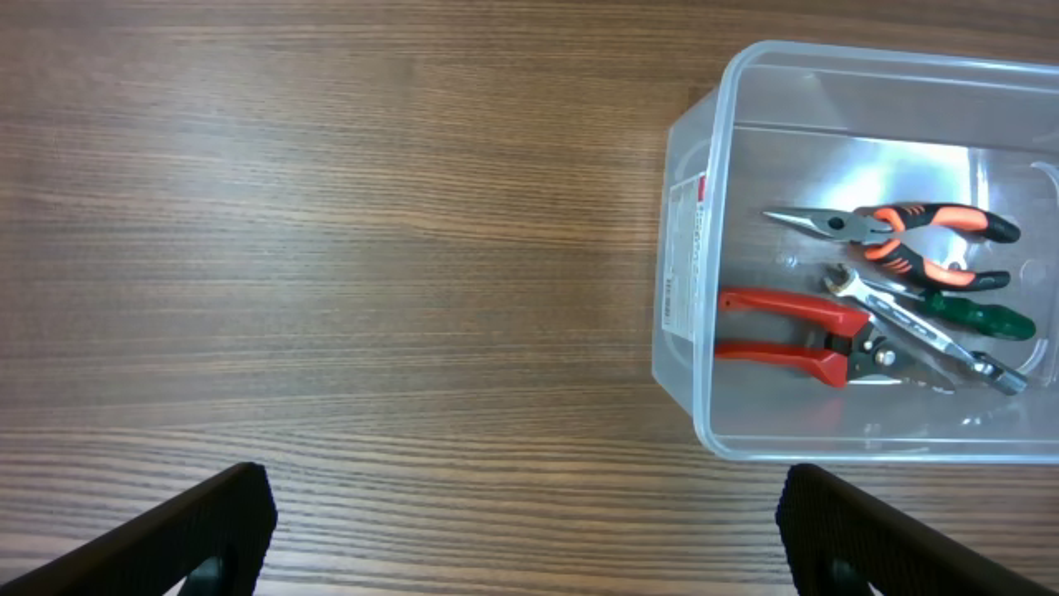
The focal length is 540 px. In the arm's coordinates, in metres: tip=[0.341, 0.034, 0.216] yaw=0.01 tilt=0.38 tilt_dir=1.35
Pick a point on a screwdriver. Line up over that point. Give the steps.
Screwdriver: pixel (990, 320)
Spot straight below the gripper: (495, 322)
Gap right in the image ≈ 0.318 m
Gap up in the image ≈ 0.001 m
Image right, in the arm's axes = (cos(yaw), sin(yaw)) = (cos(0.01), sin(0.01)) = (1.000, 0.010)
Image up, in the arm's axes = (-sin(yaw), cos(yaw)) = (-0.010, 1.000)
Move = gap right * image right + gap up * image up = 0.318 * (1.000, 0.010) + 0.001 * (-0.010, 1.000) = (0.318, 0.004) m
Target = tip + move = (0.341, 0.034) + (0.318, 0.004) = (0.659, 0.038) m
Length of the move = sqrt(0.318^2 + 0.004^2) = 0.318 m
Lined up already (within 0.02 m)? 0.318 >= 0.02, so no
